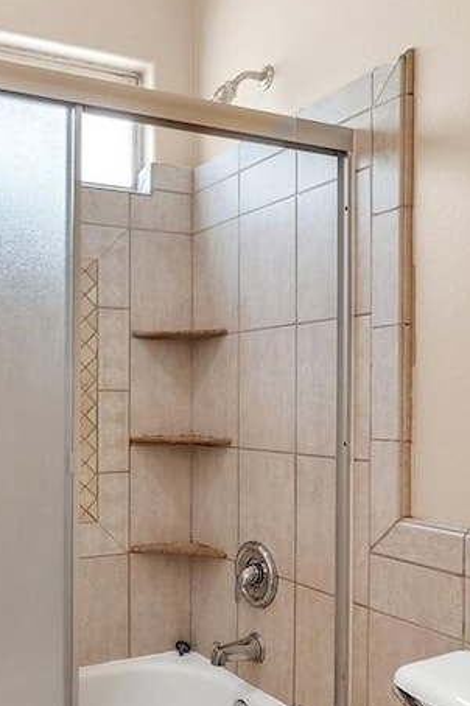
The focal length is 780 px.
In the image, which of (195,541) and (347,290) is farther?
(195,541)

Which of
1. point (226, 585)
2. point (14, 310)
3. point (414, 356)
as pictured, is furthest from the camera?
point (226, 585)

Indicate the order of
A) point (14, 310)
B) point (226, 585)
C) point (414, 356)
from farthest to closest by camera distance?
point (226, 585), point (414, 356), point (14, 310)

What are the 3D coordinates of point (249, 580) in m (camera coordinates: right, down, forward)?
(0.04, 0.64, 2.14)

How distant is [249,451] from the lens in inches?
86.7

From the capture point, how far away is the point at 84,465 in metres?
2.29

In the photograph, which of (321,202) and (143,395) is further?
(143,395)

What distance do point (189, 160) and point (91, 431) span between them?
89 cm

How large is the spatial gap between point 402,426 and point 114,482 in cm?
102

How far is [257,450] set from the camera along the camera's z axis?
2.17 meters

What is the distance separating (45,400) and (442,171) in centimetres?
91

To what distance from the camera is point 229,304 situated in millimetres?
2352

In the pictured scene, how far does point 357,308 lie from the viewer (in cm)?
185

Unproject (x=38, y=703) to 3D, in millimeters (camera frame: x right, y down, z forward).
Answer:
(-378, 679, 1391)

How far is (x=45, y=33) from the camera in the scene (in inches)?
93.0

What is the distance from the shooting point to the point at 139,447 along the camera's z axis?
7.93 feet

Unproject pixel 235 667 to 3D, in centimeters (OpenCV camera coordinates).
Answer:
(1, 91, 214)

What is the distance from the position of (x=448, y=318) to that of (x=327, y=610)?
29.1 inches

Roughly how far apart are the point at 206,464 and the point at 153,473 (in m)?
0.17

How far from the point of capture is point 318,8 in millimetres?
2092

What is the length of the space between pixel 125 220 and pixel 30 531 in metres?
1.28

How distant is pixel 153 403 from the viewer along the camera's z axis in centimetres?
245
